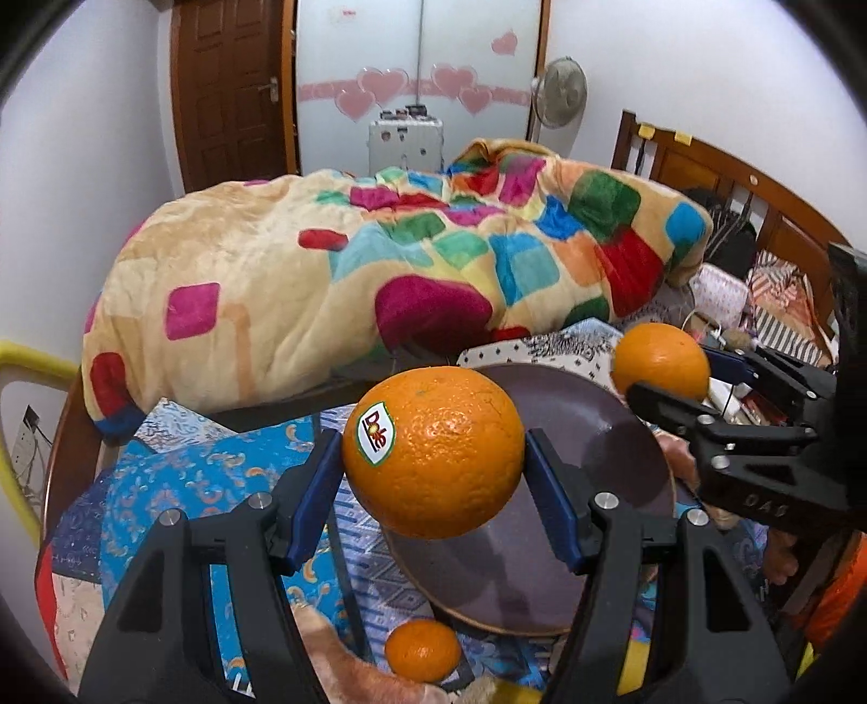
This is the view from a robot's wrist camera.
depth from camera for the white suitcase 135.5 centimetres
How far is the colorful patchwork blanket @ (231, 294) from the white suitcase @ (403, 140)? 134.1 centimetres
